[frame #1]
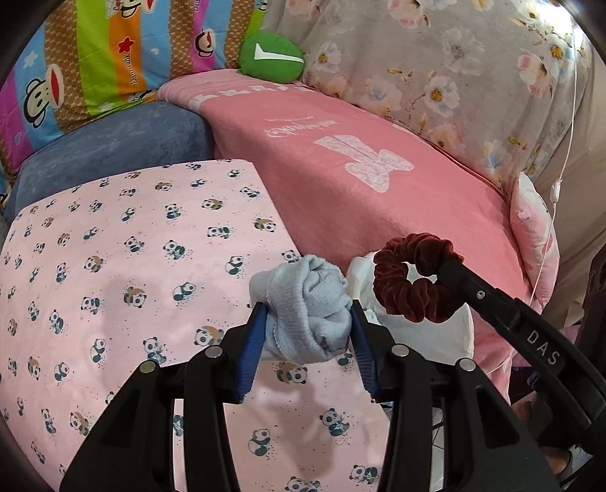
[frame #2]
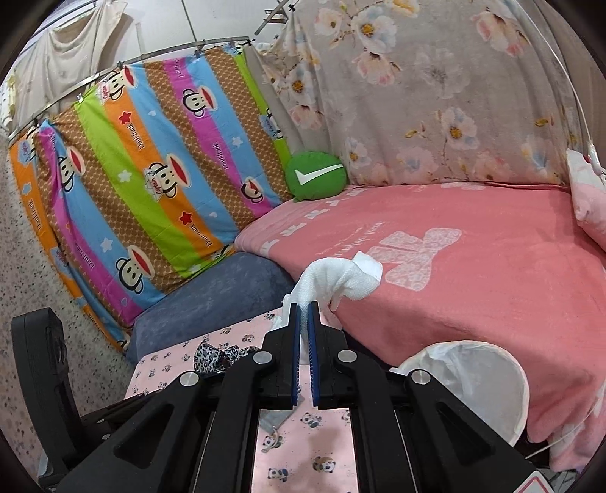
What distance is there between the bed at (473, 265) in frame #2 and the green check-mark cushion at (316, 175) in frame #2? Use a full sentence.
The vector from the bed at (473, 265) in frame #2 to the green check-mark cushion at (316, 175) in frame #2 has a length of 1004 mm.
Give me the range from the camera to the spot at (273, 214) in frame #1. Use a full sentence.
From where the picture was taken, the spot at (273, 214) in frame #1 is about 387 mm away.
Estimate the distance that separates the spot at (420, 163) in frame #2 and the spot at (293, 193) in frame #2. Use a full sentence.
The 3D distance between the spot at (420, 163) in frame #2 and the spot at (293, 193) in frame #2 comes to 745 mm.
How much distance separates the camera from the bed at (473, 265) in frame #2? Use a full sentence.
The bed at (473, 265) in frame #2 has a depth from the camera of 419 mm.
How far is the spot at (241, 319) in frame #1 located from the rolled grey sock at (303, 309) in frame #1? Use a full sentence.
distance from the spot at (241, 319) in frame #1 to the rolled grey sock at (303, 309) in frame #1 is roughly 179 mm
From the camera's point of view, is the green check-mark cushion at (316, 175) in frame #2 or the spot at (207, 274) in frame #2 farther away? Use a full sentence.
Between the spot at (207, 274) in frame #2 and the green check-mark cushion at (316, 175) in frame #2, the greater distance from the camera belongs to the green check-mark cushion at (316, 175) in frame #2.
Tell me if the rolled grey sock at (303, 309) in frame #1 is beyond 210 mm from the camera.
no
